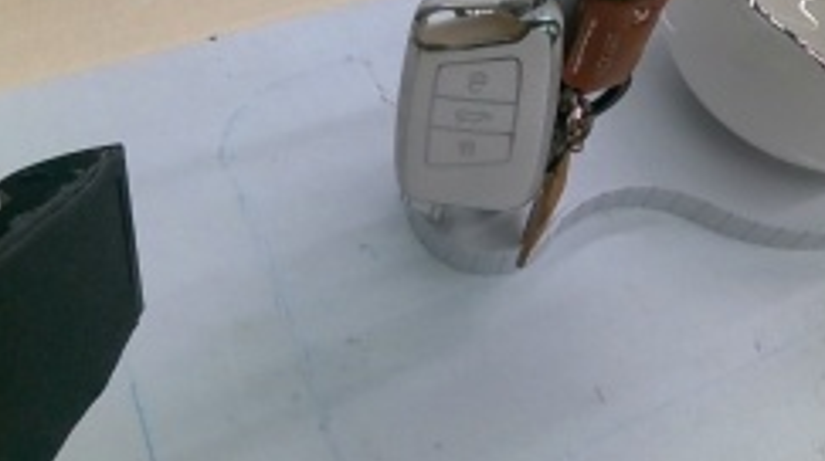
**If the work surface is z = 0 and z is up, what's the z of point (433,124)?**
0.099 m.

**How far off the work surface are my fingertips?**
0.157 m.

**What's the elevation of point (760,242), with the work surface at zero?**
0.000 m.

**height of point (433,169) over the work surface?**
0.084 m.

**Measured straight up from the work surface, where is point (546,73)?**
0.117 m.

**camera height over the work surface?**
0.255 m.

